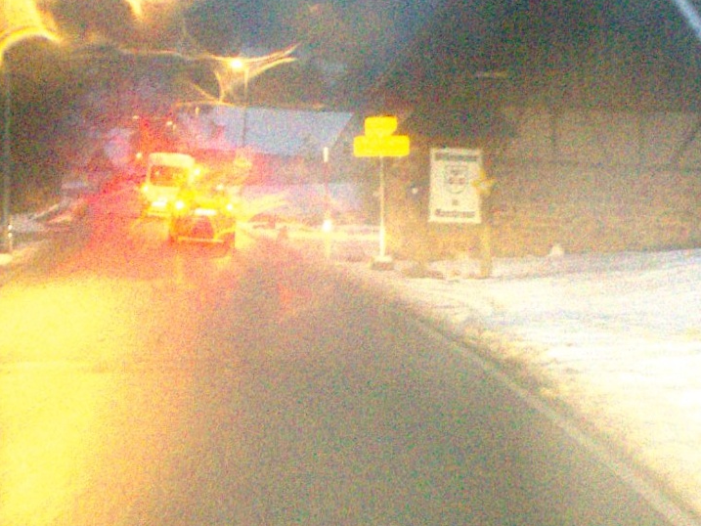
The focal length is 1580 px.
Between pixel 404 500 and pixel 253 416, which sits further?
pixel 253 416

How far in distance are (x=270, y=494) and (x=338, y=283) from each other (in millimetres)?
23022

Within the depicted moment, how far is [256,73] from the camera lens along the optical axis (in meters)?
30.7

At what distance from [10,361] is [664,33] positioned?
20954 millimetres

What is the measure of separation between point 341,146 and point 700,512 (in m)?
23.5

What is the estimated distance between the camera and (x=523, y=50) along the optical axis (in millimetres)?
33938

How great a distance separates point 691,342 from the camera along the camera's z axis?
554 inches

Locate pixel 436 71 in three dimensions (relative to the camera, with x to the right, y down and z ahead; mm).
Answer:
(1936, -4064, 35125)

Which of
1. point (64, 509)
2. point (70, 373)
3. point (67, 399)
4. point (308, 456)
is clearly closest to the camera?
point (64, 509)

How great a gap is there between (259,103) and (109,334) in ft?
49.4

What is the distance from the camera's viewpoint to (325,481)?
8.44 meters

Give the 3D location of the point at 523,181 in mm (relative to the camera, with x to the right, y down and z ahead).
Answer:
(3765, -1679, 34098)

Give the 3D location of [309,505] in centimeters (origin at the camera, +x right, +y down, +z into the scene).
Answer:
(-19, 111, 767)

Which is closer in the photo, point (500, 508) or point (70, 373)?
point (500, 508)

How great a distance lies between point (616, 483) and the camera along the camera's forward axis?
27.7 ft

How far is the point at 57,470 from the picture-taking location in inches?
341

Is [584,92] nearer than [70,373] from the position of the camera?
No

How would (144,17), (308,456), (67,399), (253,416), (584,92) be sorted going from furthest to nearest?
1. (144,17)
2. (584,92)
3. (67,399)
4. (253,416)
5. (308,456)

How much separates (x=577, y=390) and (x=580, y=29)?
72.9 ft

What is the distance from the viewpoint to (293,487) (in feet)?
26.6

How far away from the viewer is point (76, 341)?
52.5 ft

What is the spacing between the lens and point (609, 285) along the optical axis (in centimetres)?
2218

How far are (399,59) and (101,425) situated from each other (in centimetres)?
2124
